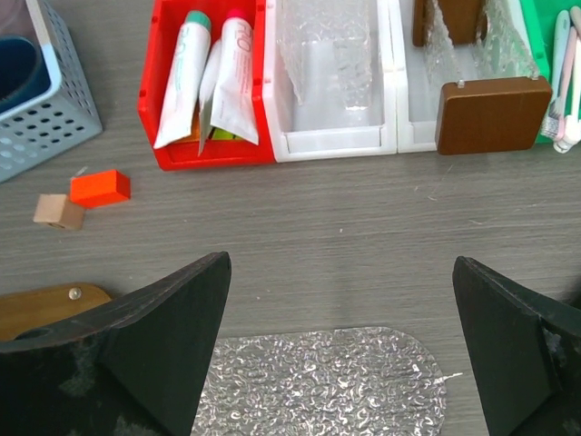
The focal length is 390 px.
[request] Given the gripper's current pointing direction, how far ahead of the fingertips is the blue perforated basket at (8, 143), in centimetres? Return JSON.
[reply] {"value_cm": 23}
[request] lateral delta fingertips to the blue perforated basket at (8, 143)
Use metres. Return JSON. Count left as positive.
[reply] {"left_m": 0.35}
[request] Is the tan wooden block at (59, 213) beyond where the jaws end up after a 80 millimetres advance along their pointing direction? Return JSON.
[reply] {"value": true}
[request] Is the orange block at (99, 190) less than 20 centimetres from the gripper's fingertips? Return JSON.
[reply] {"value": false}
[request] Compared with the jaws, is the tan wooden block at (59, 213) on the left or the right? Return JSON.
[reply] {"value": "left"}
